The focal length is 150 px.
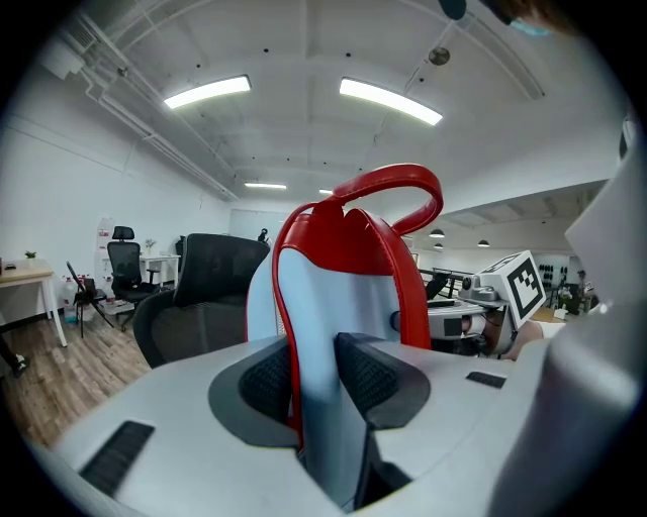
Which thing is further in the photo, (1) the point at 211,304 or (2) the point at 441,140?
(2) the point at 441,140

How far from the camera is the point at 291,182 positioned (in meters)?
5.265

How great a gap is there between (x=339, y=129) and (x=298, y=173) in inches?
90.07

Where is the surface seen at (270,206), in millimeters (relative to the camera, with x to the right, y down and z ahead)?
(-1903, -1927, 5279)

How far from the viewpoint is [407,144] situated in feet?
9.070

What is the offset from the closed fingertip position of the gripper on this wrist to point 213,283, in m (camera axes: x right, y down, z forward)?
(-0.308, 0.014, 0.259)

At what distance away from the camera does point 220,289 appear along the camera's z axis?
0.394m

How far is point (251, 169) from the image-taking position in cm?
442.3

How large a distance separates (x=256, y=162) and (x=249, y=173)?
0.700 m

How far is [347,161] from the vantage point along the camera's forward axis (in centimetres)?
396.7

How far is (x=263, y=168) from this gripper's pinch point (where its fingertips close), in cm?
559.4

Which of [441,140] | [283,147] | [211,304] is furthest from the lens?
[283,147]

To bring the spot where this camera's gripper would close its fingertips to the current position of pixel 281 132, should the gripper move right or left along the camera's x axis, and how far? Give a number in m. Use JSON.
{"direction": "left", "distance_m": 0.956}

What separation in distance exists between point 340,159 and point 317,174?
3.393ft

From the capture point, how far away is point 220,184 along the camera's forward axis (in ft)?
12.163

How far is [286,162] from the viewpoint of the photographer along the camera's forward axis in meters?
4.218

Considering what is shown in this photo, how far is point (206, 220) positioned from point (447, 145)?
6.725 meters

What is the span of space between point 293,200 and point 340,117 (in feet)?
10.959

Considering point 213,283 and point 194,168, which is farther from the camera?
point 194,168

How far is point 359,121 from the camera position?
2401mm

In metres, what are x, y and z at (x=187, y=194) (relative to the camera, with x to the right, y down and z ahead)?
(-3.514, -1.688, 3.038)

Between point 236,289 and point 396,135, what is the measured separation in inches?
156.27

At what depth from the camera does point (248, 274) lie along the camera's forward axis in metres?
0.483

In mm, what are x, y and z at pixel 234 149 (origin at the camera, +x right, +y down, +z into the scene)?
(-2509, -3108, 3440)

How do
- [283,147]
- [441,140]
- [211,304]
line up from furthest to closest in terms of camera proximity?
[283,147] → [441,140] → [211,304]

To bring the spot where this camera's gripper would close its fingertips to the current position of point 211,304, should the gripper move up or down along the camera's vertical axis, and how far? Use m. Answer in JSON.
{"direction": "down", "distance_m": 0.074}
